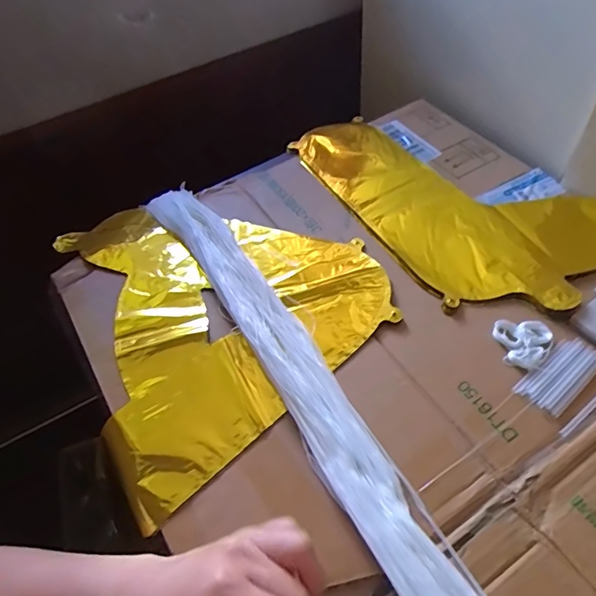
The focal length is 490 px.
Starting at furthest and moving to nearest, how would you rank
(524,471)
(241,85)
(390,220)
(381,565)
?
(241,85)
(390,220)
(524,471)
(381,565)

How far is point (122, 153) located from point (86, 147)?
0.07 metres

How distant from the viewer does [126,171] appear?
1.04 metres

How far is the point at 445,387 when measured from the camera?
0.45 meters

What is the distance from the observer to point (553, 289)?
0.49 metres

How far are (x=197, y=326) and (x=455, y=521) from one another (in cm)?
30.0

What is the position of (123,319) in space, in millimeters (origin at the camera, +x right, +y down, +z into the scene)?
(-188, 23, 525)

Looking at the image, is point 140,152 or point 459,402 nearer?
point 459,402

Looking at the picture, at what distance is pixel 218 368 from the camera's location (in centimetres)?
48.1

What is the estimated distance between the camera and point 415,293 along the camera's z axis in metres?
0.51

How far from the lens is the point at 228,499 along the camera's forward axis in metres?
0.40

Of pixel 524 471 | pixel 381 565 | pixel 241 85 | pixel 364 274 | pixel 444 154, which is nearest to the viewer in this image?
pixel 381 565

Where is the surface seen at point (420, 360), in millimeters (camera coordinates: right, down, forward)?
(117, 60, 467)

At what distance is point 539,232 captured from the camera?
2.030 ft

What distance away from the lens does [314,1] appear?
0.98 metres

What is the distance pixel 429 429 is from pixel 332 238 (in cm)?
24.3

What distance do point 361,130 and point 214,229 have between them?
288mm

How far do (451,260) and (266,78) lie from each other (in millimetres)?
689

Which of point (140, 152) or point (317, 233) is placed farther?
point (140, 152)

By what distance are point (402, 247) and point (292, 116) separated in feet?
2.22

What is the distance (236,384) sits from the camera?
1.572ft

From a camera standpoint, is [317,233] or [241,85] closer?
[317,233]

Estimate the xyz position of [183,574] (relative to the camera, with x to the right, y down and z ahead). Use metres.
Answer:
(-0.063, 0.152, 0.268)
